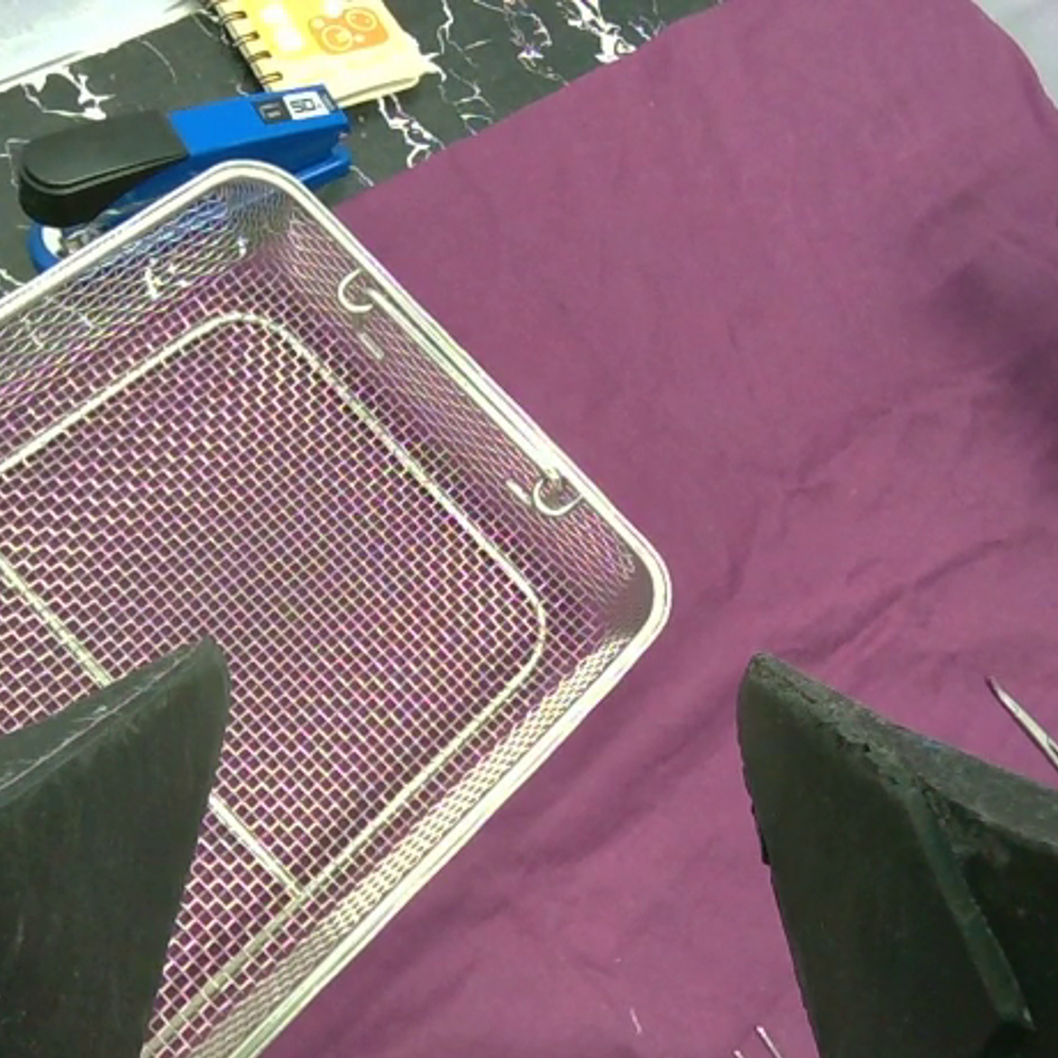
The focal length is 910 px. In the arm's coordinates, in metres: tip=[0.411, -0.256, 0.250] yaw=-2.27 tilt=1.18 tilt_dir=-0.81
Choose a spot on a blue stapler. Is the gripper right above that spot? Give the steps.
Blue stapler: at (93, 173)
Going straight down, the gripper lands at: (340, 763)
Error right in the image ≈ -0.113 m
Error up in the image ≈ 0.218 m
Image right, in the arm's axes = (cos(yaw), sin(yaw)) = (cos(-2.27), sin(-2.27)) = (-0.644, -0.765)
Image up, in the arm's axes = (-sin(yaw), cos(yaw)) = (0.765, -0.644)
Move = error right * image right + error up * image up = -0.113 * (-0.644, -0.765) + 0.218 * (0.765, -0.644) = (0.240, -0.054) m
Goal = tip + move = (0.411, -0.256) + (0.240, -0.054) = (0.651, -0.310) m
Length of the move = sqrt(0.240^2 + (-0.054)^2) = 0.246 m
Lined up (within 0.02 m)? 0.246 >= 0.02, so no
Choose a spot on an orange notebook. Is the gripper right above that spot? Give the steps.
Orange notebook: at (348, 47)
Going straight down, the gripper lands at: (340, 763)
Error right in the image ≈ -0.016 m
Error up in the image ≈ 0.347 m
Image right, in the arm's axes = (cos(yaw), sin(yaw)) = (cos(-2.27), sin(-2.27)) = (-0.644, -0.765)
Image up, in the arm's axes = (-sin(yaw), cos(yaw)) = (0.765, -0.644)
Move = error right * image right + error up * image up = -0.016 * (-0.644, -0.765) + 0.347 * (0.765, -0.644) = (0.276, -0.211) m
Goal = tip + move = (0.411, -0.256) + (0.276, -0.211) = (0.687, -0.467) m
Length of the move = sqrt(0.276^2 + (-0.211)^2) = 0.347 m
Lined up (within 0.02 m)? 0.347 >= 0.02, so no
